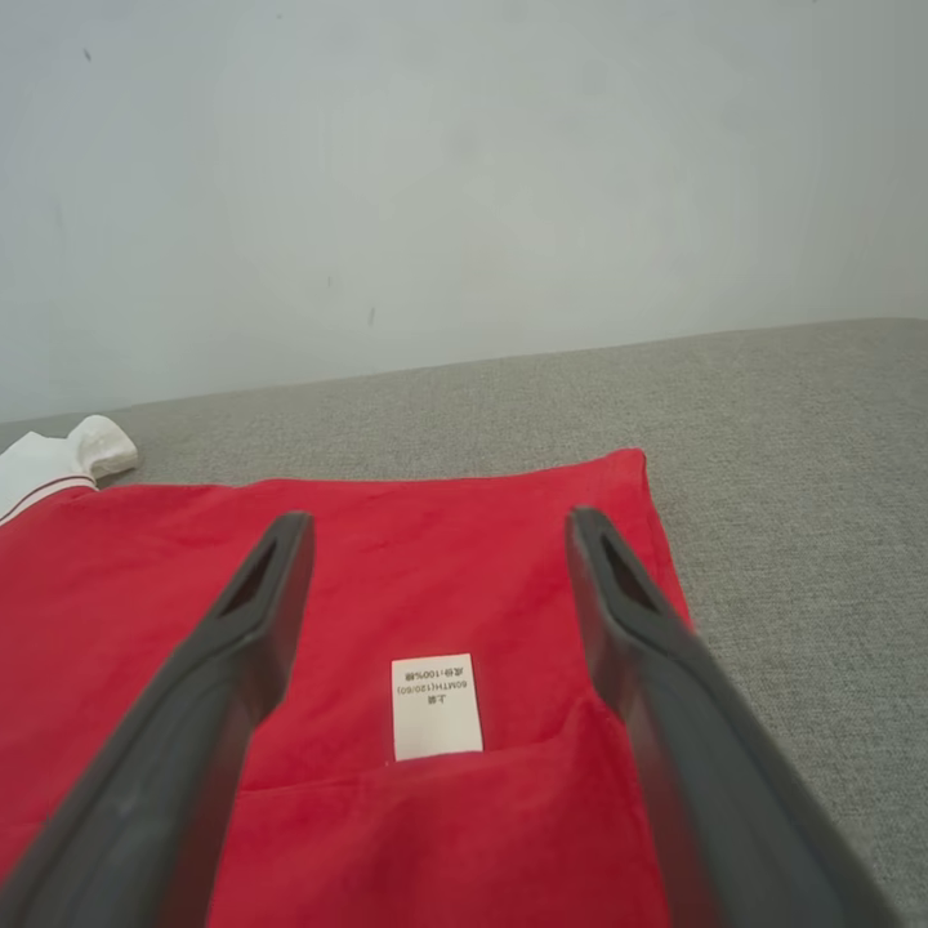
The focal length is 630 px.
How far does the shirt near 87,605 sit from the label near 437,709 (centimetres)?

16.2 centimeters.

Not the length, the width: how wide is the label near 437,709 (centimetres)?

2.5 centimeters.

Which is the closer of the two, the label near 437,709 or the shirt near 87,605?

The label.

